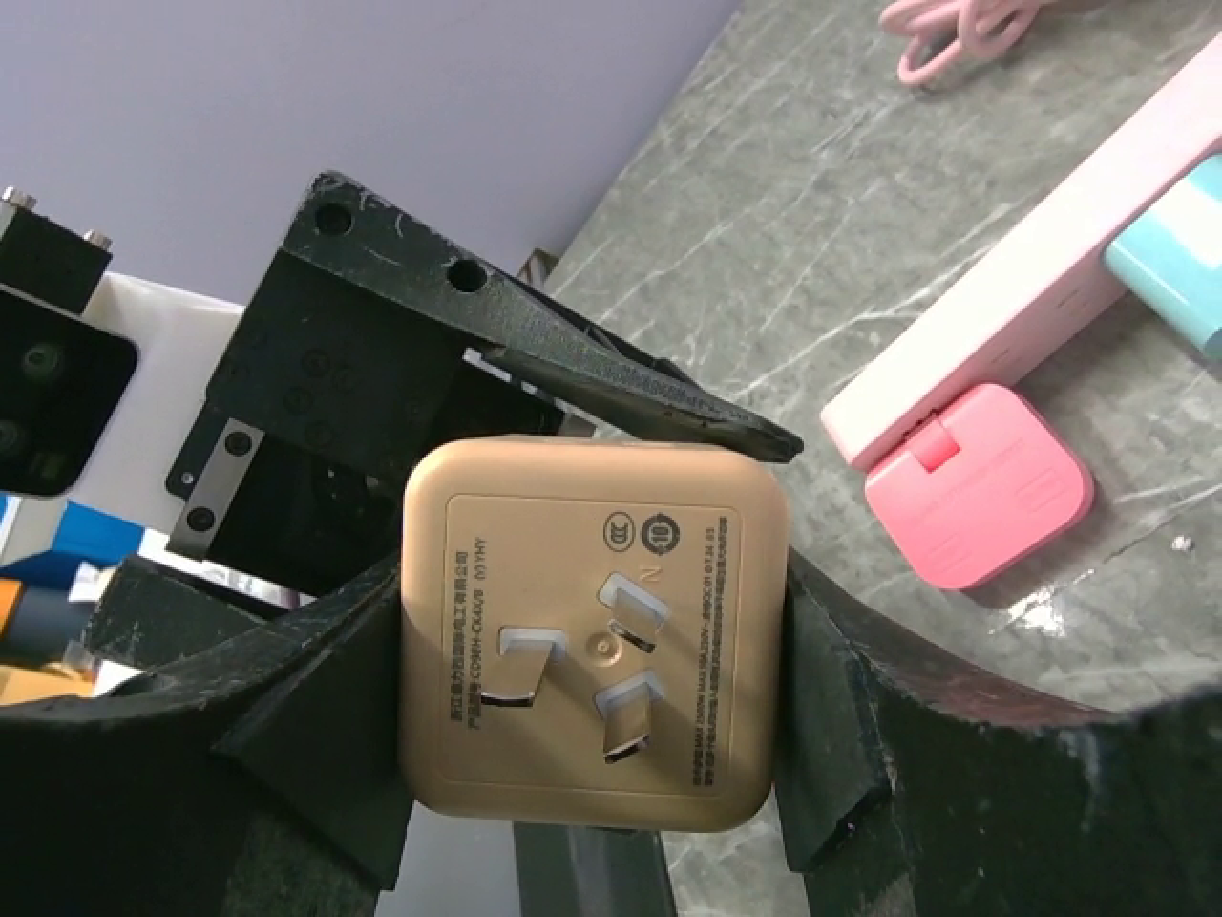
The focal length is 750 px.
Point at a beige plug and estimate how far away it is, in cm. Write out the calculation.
Pixel: (596, 583)
Opposite edges: (580, 823), (601, 441)
Apparent size = √((601 - 580)² + (823 - 441)²) = 383 px
True size ≈ 5.5 cm
Distance = focal length · true size / apparent size = 750 · 5.5 / 383 = 10.8 cm
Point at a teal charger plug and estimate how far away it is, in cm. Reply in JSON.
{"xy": [1169, 253], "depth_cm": 21.8}
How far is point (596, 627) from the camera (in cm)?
10.7
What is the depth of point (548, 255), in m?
0.740
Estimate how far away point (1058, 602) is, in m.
0.248
